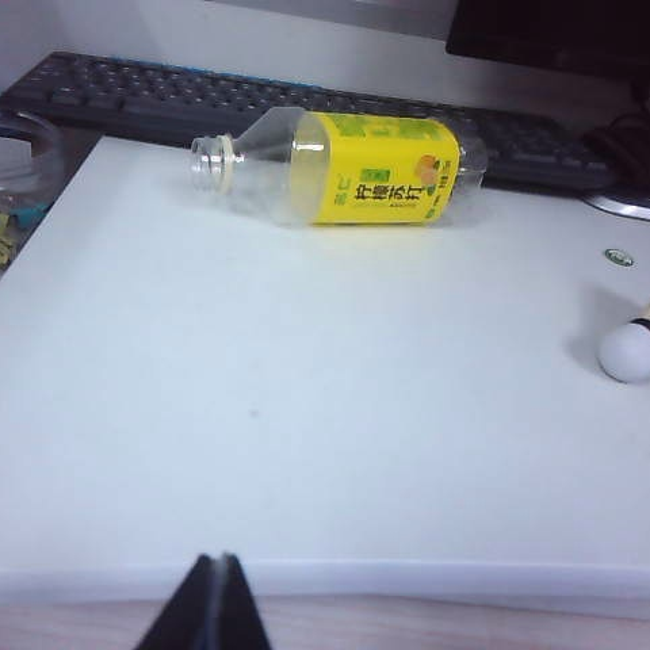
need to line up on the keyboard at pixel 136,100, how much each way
left by 9.8 centimetres, then up by 0.7 centimetres
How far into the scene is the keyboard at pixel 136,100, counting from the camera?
43.9 centimetres
